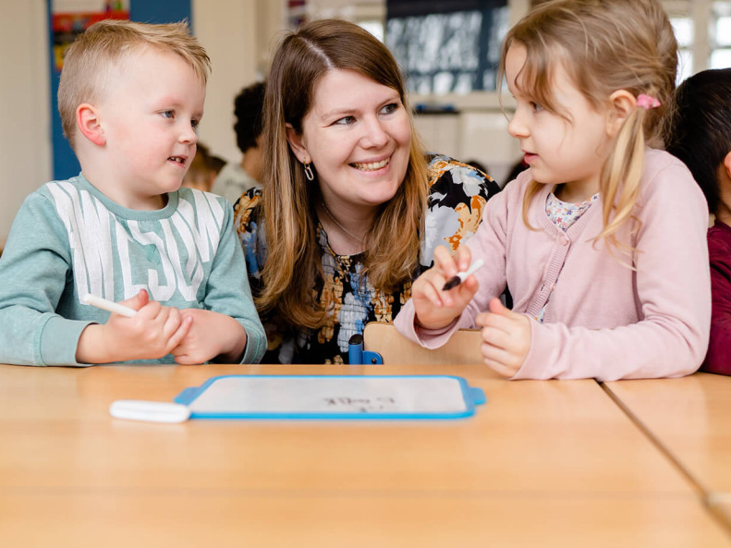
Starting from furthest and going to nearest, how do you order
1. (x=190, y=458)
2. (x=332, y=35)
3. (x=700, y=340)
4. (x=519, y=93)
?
(x=332, y=35) > (x=519, y=93) > (x=700, y=340) > (x=190, y=458)

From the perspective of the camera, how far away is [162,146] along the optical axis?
3.95 ft

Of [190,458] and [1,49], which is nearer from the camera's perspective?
[190,458]

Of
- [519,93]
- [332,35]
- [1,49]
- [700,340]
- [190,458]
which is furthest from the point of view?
[1,49]

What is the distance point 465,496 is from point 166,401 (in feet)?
1.21

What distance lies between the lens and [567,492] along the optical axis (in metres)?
0.54

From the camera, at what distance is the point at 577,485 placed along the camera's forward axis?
0.55 meters

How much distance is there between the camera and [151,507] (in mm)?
512

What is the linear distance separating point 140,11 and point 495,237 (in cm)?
368

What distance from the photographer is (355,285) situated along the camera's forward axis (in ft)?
4.97

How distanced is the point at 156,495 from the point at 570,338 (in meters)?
0.54

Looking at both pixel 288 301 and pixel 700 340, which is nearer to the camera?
pixel 700 340

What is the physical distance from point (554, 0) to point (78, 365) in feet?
2.80

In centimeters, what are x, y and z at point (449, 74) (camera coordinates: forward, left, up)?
(448, -50, 119)

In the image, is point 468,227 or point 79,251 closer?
point 79,251

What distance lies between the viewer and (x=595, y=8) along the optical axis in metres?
1.06

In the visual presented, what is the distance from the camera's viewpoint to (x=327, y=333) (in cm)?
152

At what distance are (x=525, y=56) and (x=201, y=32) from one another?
11.7 ft

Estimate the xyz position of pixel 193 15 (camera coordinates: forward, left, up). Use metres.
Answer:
(4.28, 0.99, 1.49)

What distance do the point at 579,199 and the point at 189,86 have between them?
658mm

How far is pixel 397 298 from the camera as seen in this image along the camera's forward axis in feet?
4.93

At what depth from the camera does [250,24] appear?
4270 millimetres

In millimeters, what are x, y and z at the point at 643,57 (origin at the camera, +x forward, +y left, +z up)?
(1049, -387, 301)
